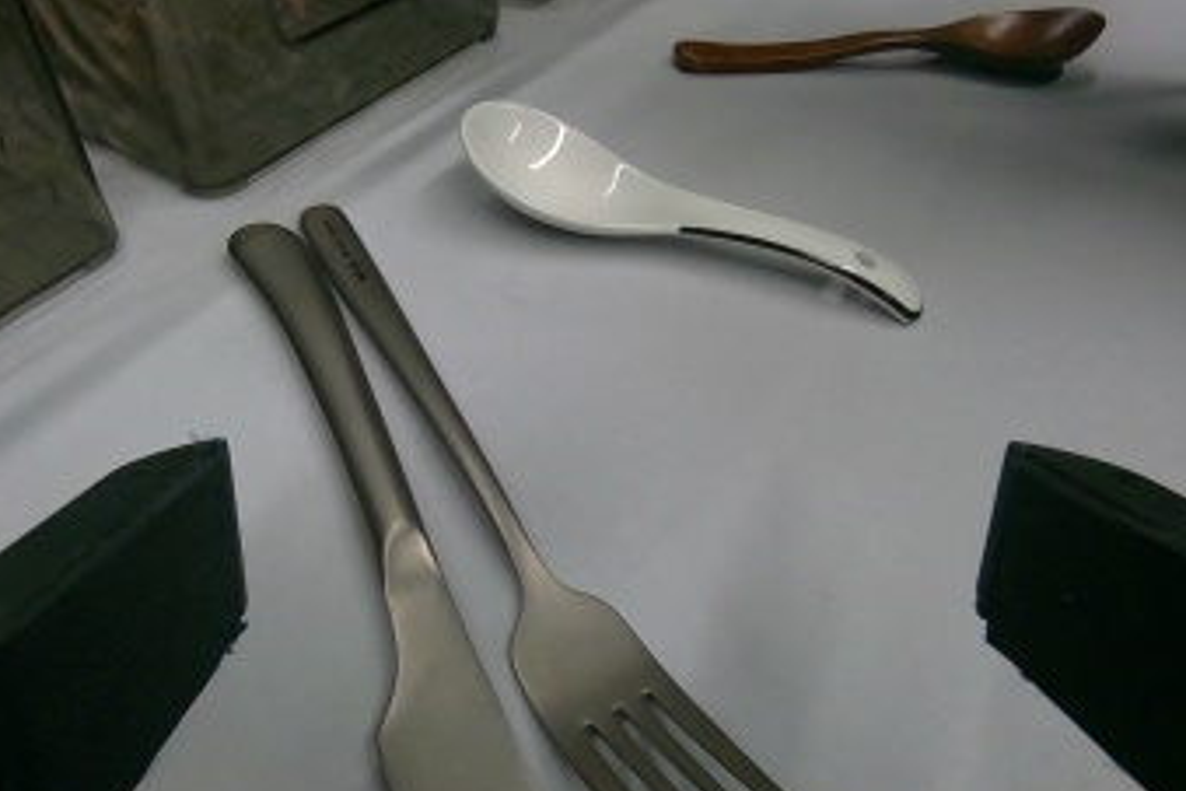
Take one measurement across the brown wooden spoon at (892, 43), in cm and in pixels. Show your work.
True size ≈ 17.1 cm
Edge pixels: (676, 43), (1093, 43)
Apparent size = 1093 - 676 = 417 px
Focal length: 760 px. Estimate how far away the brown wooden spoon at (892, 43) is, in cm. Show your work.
Distance = focal length · true size / apparent size = 760 · 17.1 / 417 = 31.2 cm
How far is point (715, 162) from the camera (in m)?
0.249
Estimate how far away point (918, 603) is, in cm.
14.8
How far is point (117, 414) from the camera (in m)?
0.163
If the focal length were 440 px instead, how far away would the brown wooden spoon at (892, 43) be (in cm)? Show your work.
Distance = focal length · true size / apparent size = 440 · 17.1 / 417 = 18.0 cm
